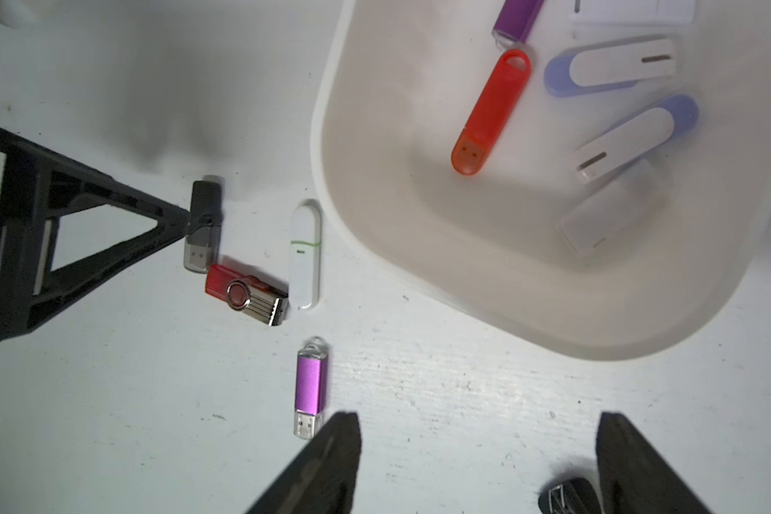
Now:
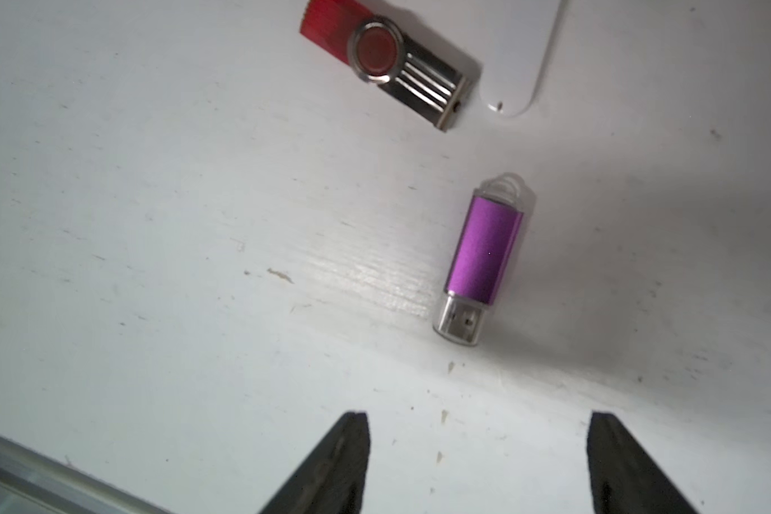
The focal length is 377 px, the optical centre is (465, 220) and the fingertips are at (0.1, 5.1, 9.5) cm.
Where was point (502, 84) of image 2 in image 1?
[298, 296]
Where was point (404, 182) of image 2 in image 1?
[270, 352]
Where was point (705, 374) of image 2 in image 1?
[440, 429]
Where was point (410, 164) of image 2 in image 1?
[271, 342]
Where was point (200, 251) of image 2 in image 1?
[178, 411]
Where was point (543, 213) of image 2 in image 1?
[337, 353]
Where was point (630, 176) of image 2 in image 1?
[373, 327]
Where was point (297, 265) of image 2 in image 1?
[226, 409]
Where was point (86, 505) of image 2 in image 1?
out of view
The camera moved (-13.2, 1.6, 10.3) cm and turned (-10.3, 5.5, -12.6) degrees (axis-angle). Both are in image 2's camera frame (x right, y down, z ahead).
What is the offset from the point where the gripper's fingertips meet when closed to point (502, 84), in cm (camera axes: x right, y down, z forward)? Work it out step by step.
Same point in image 1: (298, 296)
Lens distortion: small
Corrected for the turn = (298, 296) rotated by (10.3, -5.5, 12.6) degrees = (249, 186)
Parallax in x = 249 - 502 = -253 px
Pixels from centre = 249 - 465 = -216 px
Depth = (focal length · move right - pixels from centre · move ahead) / parallax = (377 · (-13.2) - (-216) · 10.3) / (-253) = (-4976.4 - (-2224.8)) / (-253) = -2751.6 / (-253) = 10.9 cm
Right of the camera ≈ 1.1 cm
Down from the camera ≈ -3.7 cm
From the fingertips = (right, down, depth) - fingertips = (1.1, -3.7, 10.9) - (0.1, 5.1, 9.5) = (1.0, -8.8, 1.4) cm
Would closing now pinch that exact spot? no
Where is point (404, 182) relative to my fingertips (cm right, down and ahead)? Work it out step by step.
Same point in image 1: (270, 352)
Lens distortion: small
Corrected for the turn = (270, 352) rotated by (10.3, -5.5, 12.6) degrees = (212, 236)
Parallax in x = 212 - 404 = -192 px
Pixels from centre = 212 - 465 = -253 px
Depth = (focal length · move right - pixels from centre · move ahead) / parallax = (377 · (-13.2) - (-253) · 10.3) / (-192) = (-4976.4 - (-2605.9)) / (-192) = -2370.5 / (-192) = 12.3 cm
Right of the camera = (x - centre x) · depth / focal length = (404 - 465) · 12.3 / 377 = -2.0 cm
Down from the camera = (y - centre y) · depth / focal length = (182 - 220) · 12.3 / 377 = -1.2 cm
From the fingertips = (right, down, depth) - fingertips = (-2.0, -1.2, 12.3) - (0.1, 5.1, 9.5) = (-2.1, -6.3, 2.8) cm
Would closing now pinch that exact spot? no
